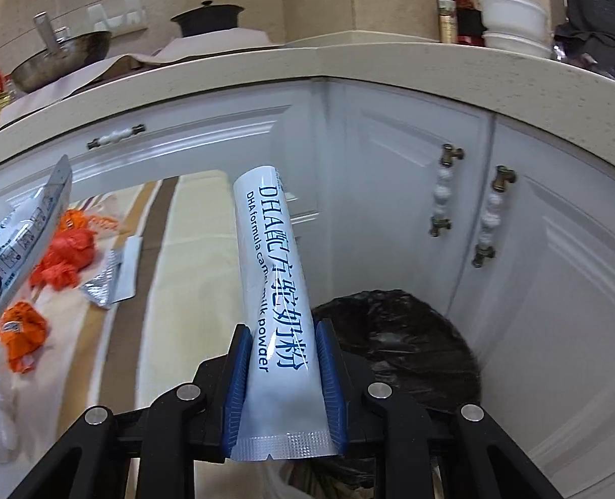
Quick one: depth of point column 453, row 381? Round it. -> Around 35 centimeters.
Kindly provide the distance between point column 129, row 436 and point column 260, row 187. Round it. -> Around 12 centimeters.
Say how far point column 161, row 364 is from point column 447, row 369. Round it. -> Around 36 centimeters.
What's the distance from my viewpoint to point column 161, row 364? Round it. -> Around 17 centimeters.
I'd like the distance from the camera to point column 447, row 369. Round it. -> Around 37 centimeters.
